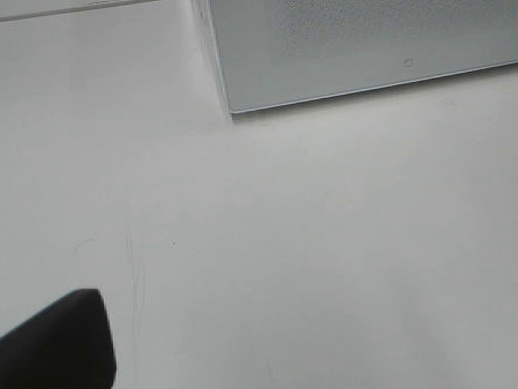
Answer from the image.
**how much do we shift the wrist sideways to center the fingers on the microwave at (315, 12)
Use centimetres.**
1.6 centimetres left.

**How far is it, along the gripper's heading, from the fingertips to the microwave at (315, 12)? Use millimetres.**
369 millimetres.

